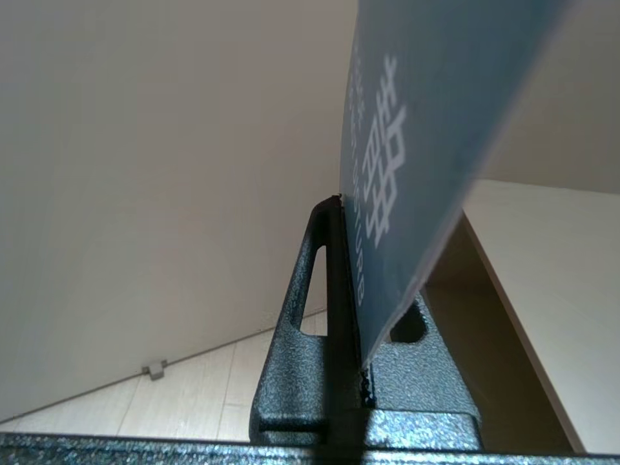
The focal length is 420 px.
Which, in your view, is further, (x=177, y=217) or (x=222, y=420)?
(x=222, y=420)

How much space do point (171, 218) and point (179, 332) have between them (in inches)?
11.32

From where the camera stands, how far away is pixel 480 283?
3.436 ft

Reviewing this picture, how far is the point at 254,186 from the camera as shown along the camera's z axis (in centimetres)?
75.7

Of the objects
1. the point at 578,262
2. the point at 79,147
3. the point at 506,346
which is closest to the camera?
the point at 79,147

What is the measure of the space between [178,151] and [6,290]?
0.348m

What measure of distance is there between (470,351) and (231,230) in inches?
23.34

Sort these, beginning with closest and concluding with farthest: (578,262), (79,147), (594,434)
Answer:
(594,434) → (79,147) → (578,262)

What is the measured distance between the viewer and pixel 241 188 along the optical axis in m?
0.747

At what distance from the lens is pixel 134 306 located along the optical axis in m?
0.778

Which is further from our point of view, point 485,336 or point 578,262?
point 485,336

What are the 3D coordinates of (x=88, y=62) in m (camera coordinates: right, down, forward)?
(-0.284, -0.218, 0.528)

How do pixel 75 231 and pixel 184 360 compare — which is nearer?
pixel 75 231

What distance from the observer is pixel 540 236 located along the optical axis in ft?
2.367

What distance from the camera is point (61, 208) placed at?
614 millimetres

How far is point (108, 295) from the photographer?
73.7 cm

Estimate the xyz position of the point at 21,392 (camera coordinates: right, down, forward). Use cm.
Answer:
(-54.1, 30.1, 76.6)

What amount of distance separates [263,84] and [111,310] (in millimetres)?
486

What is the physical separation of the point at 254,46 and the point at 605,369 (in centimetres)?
64.0

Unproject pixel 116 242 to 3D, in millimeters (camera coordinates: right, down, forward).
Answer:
(-322, 17, 687)

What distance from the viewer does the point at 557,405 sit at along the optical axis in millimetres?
480

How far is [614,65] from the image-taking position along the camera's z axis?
0.728 metres

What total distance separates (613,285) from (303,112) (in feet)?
1.849
